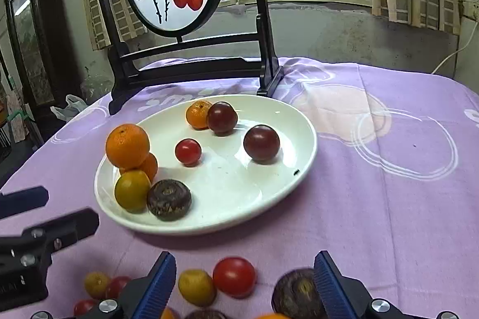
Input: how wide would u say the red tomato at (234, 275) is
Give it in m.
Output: 0.030 metres
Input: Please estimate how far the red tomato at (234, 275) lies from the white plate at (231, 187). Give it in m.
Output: 0.107 metres
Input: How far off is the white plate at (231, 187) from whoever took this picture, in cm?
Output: 25.5 centimetres
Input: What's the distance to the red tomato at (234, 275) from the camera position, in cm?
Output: 16.7 centimetres
